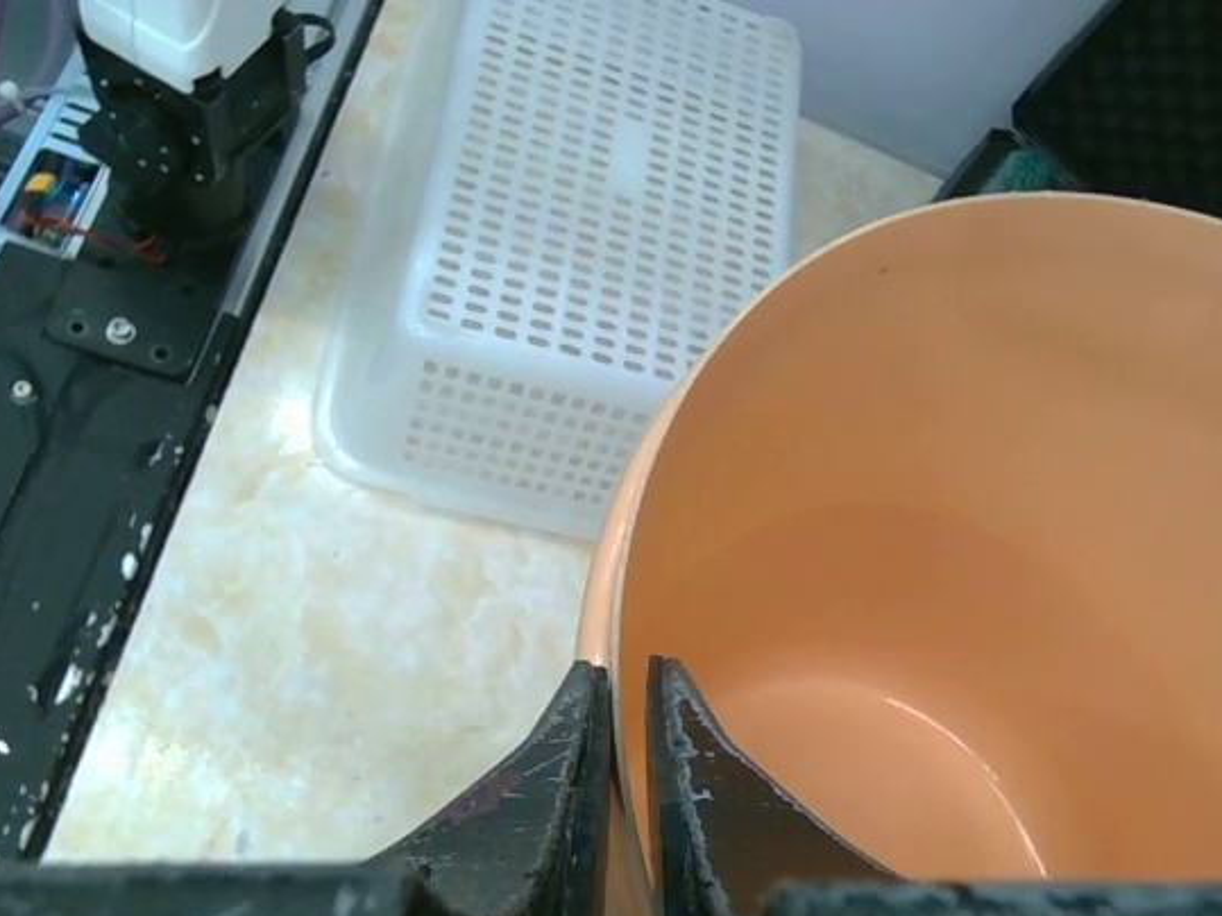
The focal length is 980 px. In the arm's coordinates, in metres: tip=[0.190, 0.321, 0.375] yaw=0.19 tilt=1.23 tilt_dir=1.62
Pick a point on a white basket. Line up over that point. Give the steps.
White basket: pixel (601, 216)
Where the gripper would land: (370, 827)
Gap right in the picture ≈ 0.075 m
Gap up in the picture ≈ 0.296 m
Picture right, in the arm's axes = (cos(yaw), sin(yaw)) = (cos(0.19), sin(0.19)) = (0.982, 0.189)
Picture up, in the arm's axes = (-sin(yaw), cos(yaw)) = (-0.189, 0.982)
Move = gap right × picture right + gap up × picture up = 0.075 × (0.982, 0.189) + 0.296 × (-0.189, 0.982) = (0.018, 0.305) m
Target = tip + move = (0.190, 0.321) + (0.018, 0.305) = (0.208, 0.626) m
Length of the move = √(0.018² + 0.305²) = 0.306 m
Lined up before the move (within 0.02 m)? 0.306 ≥ 0.02, so no
